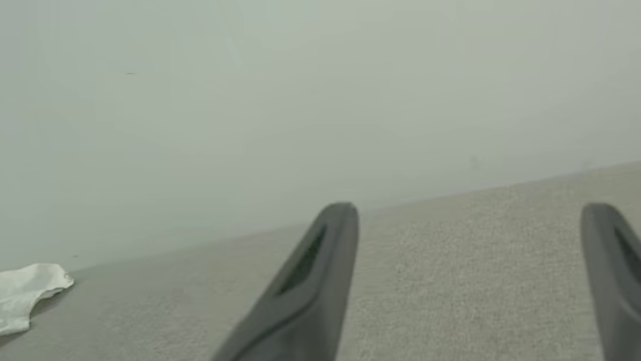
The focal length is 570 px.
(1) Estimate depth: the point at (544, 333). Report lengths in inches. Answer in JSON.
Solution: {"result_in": 10.9}
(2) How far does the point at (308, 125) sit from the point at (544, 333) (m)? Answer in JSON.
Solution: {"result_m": 0.479}
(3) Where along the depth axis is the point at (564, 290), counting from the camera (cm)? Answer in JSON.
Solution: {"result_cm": 29.9}
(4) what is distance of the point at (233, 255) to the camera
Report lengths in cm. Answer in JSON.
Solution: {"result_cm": 54.7}
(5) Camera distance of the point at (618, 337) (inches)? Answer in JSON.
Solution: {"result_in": 2.9}
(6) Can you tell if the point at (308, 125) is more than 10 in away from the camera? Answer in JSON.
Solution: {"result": true}
